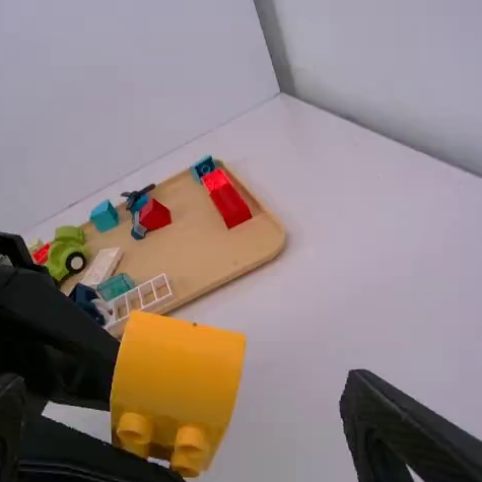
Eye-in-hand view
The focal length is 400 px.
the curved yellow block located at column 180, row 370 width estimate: 3.1 centimeters
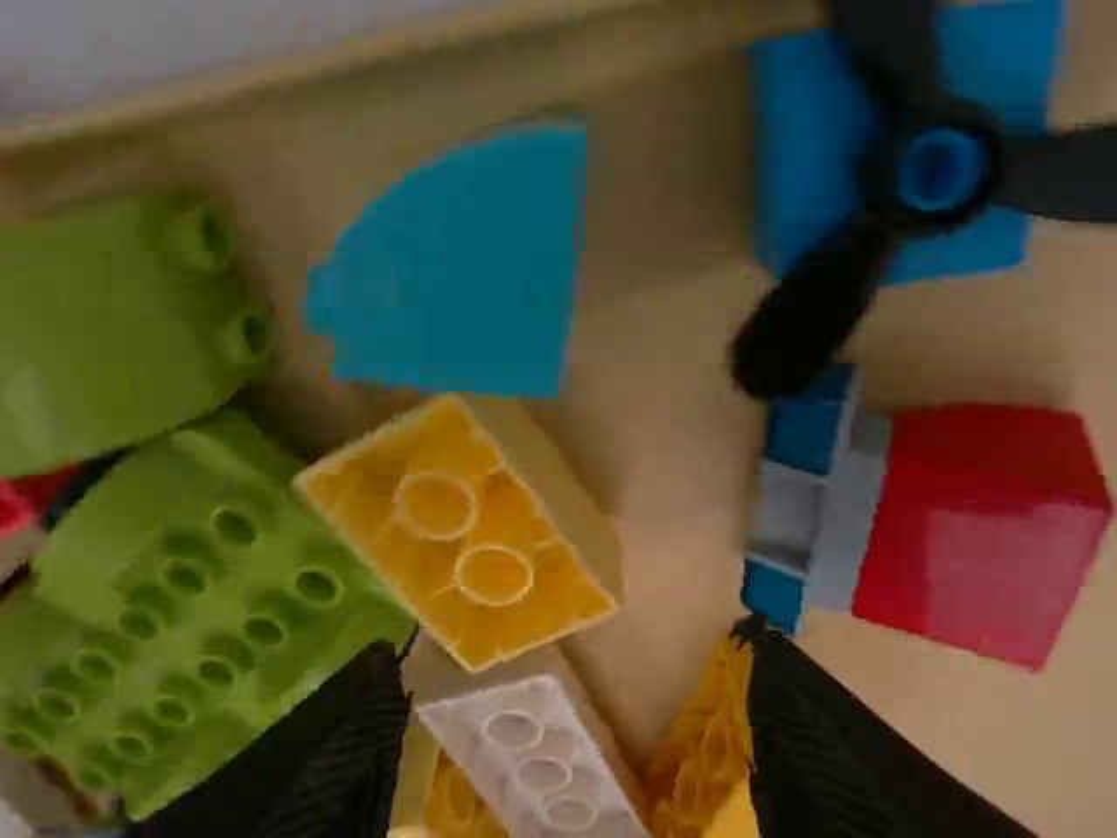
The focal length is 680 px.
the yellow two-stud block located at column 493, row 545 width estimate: 3.6 centimeters
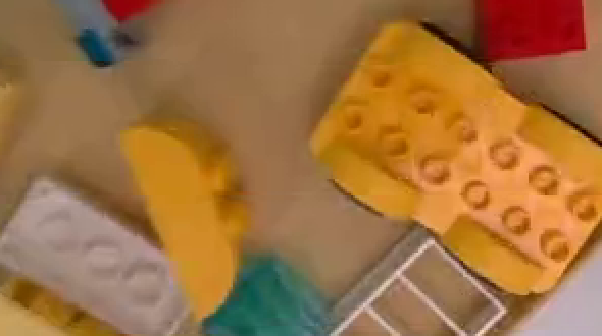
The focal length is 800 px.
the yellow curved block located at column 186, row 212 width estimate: 3.0 centimeters
